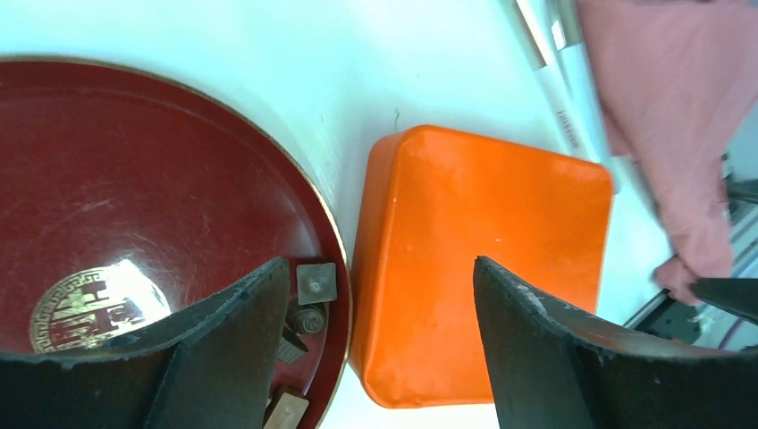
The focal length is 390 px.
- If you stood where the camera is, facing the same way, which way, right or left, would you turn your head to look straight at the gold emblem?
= left
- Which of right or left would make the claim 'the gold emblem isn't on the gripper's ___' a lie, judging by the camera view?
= left
